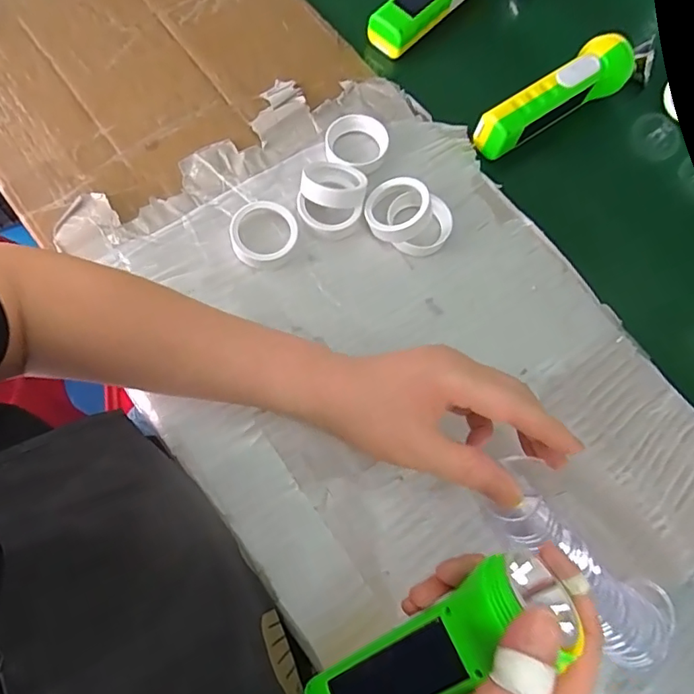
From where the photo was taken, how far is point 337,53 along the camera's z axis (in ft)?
1.548

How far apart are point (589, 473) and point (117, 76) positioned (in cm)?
49.8

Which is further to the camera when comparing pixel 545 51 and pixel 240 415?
pixel 545 51

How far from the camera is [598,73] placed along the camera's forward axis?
440mm

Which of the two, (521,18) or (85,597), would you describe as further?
(521,18)

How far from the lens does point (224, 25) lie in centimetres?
47.9

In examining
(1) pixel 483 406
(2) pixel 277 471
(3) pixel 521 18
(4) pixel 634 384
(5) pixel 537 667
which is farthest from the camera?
(3) pixel 521 18

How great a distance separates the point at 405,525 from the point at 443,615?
0.352 ft

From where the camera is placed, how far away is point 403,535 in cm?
35.2

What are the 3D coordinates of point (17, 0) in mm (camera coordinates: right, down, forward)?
(-287, -302, 454)

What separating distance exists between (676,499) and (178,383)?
347 millimetres

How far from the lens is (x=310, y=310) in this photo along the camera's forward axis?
0.401 metres

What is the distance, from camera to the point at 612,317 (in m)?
0.415

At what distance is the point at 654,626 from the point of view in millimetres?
329

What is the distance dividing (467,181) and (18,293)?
34.0 cm

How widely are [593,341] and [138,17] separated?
477mm

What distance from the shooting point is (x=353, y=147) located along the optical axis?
0.449 meters

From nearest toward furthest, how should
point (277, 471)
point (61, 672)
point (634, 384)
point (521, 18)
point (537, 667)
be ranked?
point (61, 672)
point (537, 667)
point (277, 471)
point (634, 384)
point (521, 18)

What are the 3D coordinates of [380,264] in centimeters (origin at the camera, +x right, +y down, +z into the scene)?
(2.6, -6.5, 41.6)

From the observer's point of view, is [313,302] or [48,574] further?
[313,302]

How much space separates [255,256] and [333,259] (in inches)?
2.40

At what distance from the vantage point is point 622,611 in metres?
0.331

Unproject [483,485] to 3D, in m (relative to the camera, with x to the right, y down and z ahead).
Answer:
(0.071, 0.071, 0.270)
